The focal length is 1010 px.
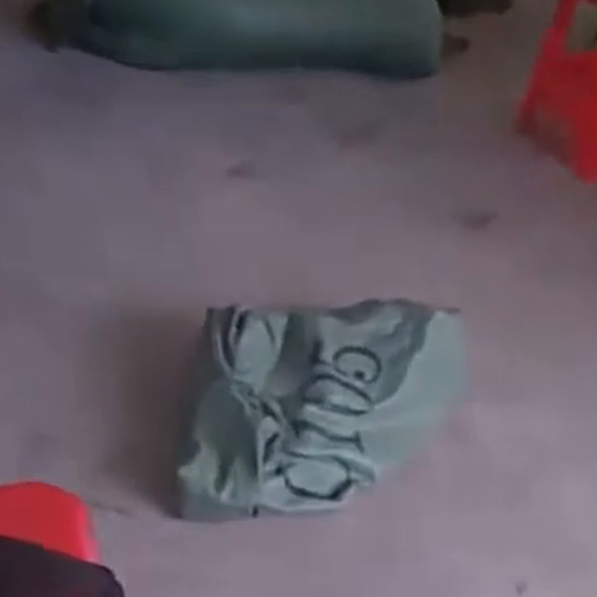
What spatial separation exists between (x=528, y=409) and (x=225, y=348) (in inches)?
20.64

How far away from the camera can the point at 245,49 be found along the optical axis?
9.510 ft

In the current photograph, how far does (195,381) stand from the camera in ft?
5.539

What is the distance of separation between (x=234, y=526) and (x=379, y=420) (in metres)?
0.293

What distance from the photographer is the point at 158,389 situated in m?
1.758

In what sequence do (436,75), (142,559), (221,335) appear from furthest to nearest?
(436,75)
(221,335)
(142,559)

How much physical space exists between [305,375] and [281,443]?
148mm

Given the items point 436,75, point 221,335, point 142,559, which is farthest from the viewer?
point 436,75

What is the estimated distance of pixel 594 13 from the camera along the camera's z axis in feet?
8.063

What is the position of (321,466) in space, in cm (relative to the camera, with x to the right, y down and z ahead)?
(3.5, 25.6, 151.3)

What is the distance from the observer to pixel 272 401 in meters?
1.566

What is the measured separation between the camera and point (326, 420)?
5.117 feet

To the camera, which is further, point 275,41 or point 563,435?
point 275,41

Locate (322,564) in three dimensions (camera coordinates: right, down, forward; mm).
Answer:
(35, 377, 1398)

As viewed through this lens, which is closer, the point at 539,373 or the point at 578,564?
the point at 578,564

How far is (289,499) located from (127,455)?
35.8 centimetres

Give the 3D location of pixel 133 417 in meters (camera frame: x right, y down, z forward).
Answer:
(-0.289, 0.209, 1.750)

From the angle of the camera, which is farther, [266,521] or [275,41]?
[275,41]

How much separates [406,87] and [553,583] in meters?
1.689

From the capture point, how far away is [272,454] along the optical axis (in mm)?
1493

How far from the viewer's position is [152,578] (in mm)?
1328

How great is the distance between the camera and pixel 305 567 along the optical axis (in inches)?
54.57

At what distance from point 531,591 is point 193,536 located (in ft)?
1.599
